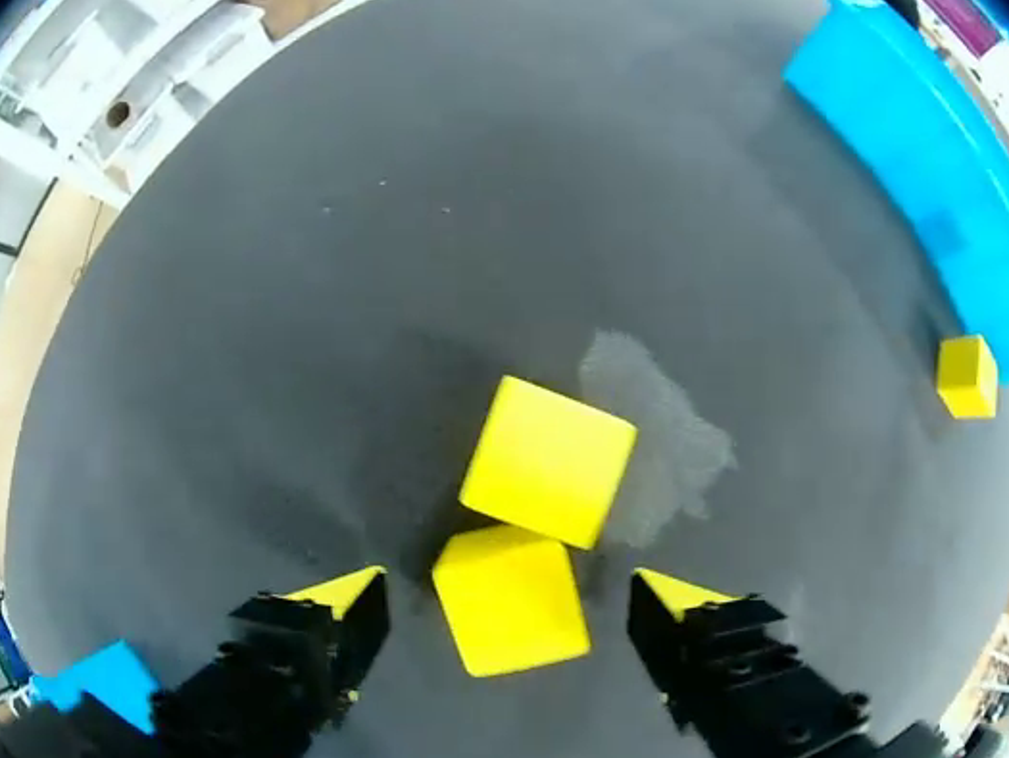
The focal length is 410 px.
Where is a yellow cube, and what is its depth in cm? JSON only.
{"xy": [550, 458], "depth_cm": 8.6}
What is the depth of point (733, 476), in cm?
11.4
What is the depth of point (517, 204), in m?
0.115
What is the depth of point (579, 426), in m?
0.086
